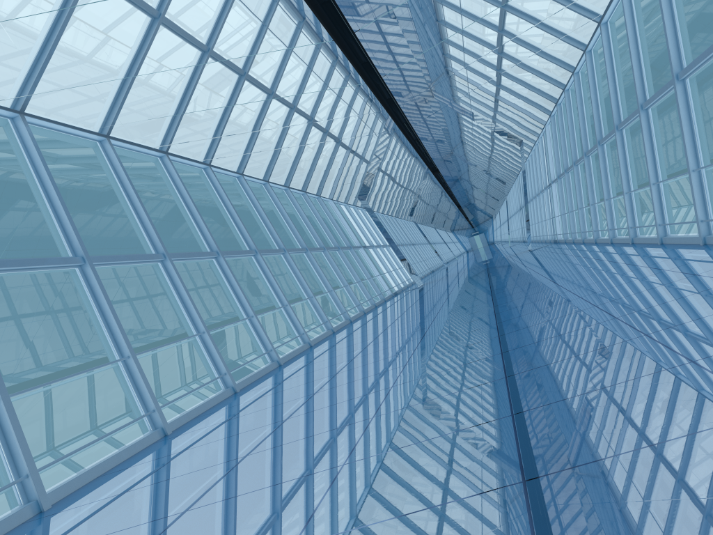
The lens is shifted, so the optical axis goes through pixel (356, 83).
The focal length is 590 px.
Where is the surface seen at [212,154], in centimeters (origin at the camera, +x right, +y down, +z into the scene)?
(-310, 151, 1265)

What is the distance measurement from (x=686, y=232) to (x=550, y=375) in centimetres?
2197

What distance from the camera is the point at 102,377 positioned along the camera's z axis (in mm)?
36245

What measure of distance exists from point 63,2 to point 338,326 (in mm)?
12142

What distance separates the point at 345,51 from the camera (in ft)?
25.2

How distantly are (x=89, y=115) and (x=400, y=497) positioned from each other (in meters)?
7.49

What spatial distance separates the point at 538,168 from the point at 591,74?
34.7 feet

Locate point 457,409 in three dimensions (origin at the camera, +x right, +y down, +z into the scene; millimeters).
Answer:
(645, 2075, 3752)

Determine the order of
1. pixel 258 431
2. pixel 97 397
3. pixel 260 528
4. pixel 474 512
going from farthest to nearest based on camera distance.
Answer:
1. pixel 97 397
2. pixel 258 431
3. pixel 260 528
4. pixel 474 512

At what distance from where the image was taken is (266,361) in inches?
1114

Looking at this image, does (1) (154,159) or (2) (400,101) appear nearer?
(2) (400,101)

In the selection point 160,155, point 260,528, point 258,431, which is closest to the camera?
point 260,528

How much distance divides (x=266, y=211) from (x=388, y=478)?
31017 mm

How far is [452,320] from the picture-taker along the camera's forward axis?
8680 millimetres

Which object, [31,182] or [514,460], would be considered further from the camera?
[31,182]

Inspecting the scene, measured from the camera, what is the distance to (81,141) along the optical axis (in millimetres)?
43337

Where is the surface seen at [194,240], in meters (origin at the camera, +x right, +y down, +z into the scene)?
(-9.29, 9.00, 33.83)

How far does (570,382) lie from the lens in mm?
3545

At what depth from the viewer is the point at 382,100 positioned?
10.4m

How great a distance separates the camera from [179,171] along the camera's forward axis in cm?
3770

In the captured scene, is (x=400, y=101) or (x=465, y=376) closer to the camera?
(x=465, y=376)

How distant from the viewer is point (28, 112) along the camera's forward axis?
8.23 metres

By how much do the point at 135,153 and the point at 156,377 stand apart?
564 inches
